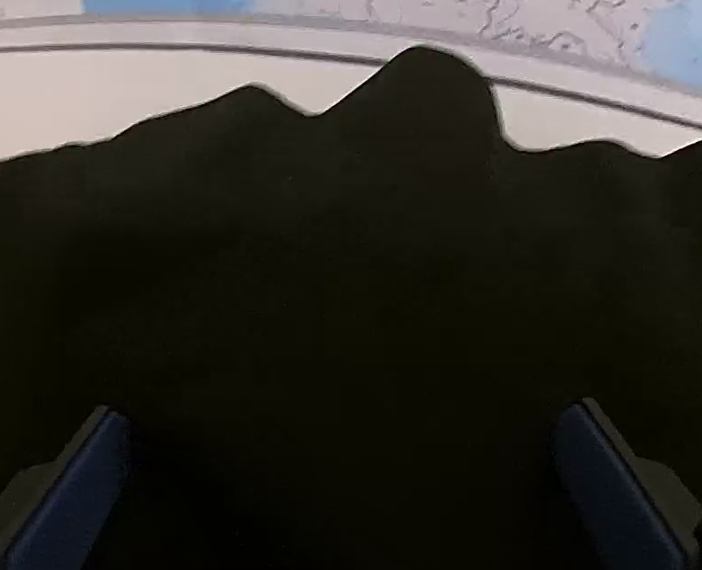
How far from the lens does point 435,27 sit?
241 mm

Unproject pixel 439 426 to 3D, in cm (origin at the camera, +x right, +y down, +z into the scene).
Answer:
(1.9, 3.1, 11.6)

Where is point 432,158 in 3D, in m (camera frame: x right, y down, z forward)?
(0.026, -0.039, 0.167)

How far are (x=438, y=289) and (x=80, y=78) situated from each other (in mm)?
278

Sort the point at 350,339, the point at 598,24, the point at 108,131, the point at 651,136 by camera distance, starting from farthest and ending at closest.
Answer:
1. the point at 108,131
2. the point at 651,136
3. the point at 598,24
4. the point at 350,339

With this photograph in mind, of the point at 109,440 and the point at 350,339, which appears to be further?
the point at 350,339

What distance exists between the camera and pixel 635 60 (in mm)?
226

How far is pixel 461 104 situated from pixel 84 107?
0.248 metres

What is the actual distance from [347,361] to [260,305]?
0.026m

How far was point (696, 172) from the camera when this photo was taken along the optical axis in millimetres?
179

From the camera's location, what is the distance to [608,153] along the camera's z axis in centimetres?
19.5

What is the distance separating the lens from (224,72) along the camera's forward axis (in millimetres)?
276

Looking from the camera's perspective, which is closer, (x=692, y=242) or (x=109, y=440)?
(x=109, y=440)

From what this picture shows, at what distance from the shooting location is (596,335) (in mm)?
131

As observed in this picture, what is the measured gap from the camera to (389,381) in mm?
121

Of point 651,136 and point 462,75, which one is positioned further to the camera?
point 651,136

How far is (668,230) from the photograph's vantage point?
6.23 inches

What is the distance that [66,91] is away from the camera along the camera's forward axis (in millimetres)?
302

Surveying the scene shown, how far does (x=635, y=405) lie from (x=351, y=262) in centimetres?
7.9

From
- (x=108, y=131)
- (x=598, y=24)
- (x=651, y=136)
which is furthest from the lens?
(x=108, y=131)

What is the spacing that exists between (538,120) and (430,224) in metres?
0.145

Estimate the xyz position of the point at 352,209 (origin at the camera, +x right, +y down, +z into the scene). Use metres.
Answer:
(0.001, -0.021, 0.150)

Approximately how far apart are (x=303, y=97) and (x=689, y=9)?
0.672 ft
